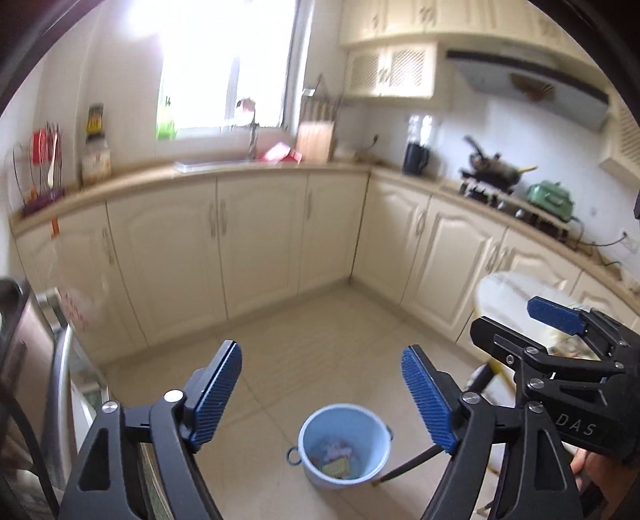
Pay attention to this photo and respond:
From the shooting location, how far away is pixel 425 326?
4.459 ft

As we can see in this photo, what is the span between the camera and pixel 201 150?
1.156m

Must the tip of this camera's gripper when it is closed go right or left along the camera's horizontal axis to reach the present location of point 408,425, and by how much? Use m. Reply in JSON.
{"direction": "right", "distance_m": 0.364}

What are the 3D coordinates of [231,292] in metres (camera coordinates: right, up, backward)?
(-0.398, -0.052, -1.094)

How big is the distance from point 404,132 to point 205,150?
1.373 metres

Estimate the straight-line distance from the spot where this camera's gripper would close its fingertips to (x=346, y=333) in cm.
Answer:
127.0

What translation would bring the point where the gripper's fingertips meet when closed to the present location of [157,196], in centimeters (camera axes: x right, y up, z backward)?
(-54.2, 31.4, -55.5)

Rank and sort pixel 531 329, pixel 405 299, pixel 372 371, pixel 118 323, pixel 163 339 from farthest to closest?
pixel 405 299
pixel 372 371
pixel 163 339
pixel 118 323
pixel 531 329

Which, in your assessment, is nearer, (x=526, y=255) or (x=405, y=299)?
(x=526, y=255)

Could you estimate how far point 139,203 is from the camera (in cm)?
65.0

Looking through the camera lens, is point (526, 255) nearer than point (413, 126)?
Yes

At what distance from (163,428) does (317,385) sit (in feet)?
3.567

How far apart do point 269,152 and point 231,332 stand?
3.211ft

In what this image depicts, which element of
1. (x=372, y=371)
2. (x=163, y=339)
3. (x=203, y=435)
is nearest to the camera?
(x=203, y=435)

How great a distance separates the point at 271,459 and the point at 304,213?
40.91 inches

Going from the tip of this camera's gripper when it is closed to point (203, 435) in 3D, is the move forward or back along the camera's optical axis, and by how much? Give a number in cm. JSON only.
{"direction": "back", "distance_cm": 6.7}

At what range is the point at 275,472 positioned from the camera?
2.239 ft

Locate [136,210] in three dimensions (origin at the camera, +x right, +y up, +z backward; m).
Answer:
(-0.604, 0.231, -0.653)

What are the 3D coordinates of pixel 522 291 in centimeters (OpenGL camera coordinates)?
(47.7, -2.4, -46.4)

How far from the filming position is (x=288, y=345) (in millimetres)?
1238

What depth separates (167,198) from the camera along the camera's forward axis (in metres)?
0.715

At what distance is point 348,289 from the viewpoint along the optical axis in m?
1.750

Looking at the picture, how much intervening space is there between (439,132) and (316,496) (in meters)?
2.057

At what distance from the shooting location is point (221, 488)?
0.585 metres

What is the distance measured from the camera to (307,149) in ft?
4.304

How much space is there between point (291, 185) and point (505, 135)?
4.355 ft

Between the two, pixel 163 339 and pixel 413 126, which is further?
pixel 413 126
